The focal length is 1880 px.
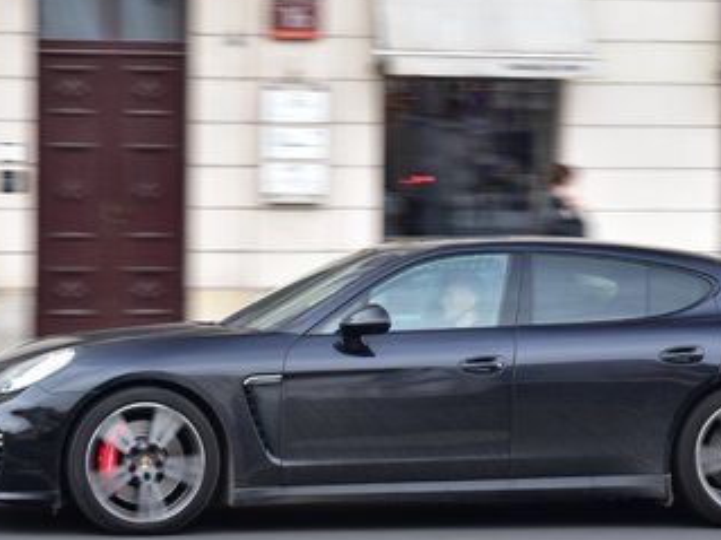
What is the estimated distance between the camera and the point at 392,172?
16197mm

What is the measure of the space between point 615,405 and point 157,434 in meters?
2.15

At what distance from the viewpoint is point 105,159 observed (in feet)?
52.3

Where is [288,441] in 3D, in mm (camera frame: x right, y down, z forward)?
(-330, 783, 8585)

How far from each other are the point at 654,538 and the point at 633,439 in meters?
0.47

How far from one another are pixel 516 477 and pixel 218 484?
4.57ft

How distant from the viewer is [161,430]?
8546 millimetres

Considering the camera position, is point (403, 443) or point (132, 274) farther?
point (132, 274)

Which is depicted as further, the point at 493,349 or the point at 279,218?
the point at 279,218

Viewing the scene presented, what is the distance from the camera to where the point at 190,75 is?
51.8ft

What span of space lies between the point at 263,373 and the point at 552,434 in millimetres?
1396

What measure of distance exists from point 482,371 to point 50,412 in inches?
78.1

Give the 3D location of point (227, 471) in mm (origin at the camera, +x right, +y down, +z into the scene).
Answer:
(-608, 917, 8586)

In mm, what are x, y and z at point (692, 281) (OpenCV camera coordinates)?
(1631, 56, 9242)

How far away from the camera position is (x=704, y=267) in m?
9.30

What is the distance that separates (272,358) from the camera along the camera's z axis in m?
8.64

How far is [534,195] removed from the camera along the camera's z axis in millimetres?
16448

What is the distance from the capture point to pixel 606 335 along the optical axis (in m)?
8.98

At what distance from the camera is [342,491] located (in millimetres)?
8665

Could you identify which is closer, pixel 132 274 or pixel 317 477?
pixel 317 477

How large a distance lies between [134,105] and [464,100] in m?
2.83
